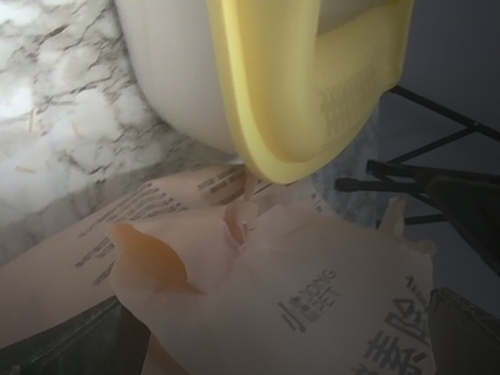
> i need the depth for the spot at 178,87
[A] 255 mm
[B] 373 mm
A
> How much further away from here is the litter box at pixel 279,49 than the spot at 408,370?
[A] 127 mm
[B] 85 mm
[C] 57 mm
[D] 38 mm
C
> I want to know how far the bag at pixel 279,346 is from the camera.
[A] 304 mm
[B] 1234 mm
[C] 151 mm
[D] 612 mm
C
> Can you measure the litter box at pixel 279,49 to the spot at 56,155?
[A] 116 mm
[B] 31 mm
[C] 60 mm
A
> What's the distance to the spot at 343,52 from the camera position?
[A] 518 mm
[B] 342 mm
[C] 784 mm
B
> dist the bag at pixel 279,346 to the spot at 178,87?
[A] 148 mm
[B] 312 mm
A
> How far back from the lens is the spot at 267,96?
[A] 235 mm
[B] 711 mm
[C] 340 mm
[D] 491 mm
A
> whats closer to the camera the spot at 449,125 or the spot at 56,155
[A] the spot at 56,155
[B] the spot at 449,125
A
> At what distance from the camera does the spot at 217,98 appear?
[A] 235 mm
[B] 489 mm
A
